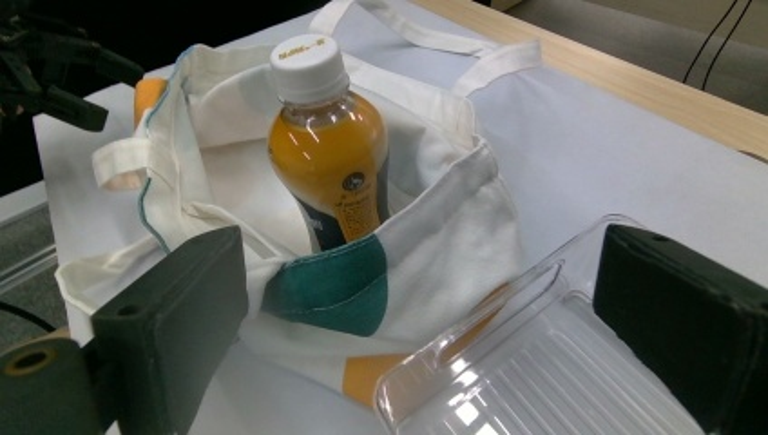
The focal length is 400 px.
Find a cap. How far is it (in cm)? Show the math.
Pixel: (305, 58)
Edges: (274, 77), (340, 60)
Apparent size = sqrt((340 - 274)**2 + (77 - 60)**2) = 68 px
True size ~ 2.8 cm
Distance = focal length * true size / apparent size = 400 * 2.8 / 68 = 16.5 cm
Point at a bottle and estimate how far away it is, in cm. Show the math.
Pixel: (328, 149)
Edges: (272, 165), (377, 112)
Apparent size = sqrt((377 - 272)**2 + (165 - 112)**2) = 118 px
True size ~ 5.5 cm
Distance = focal length * true size / apparent size = 400 * 5.5 / 118 = 18.6 cm
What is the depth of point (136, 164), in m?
0.25
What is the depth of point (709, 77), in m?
1.26
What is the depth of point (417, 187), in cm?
24.3
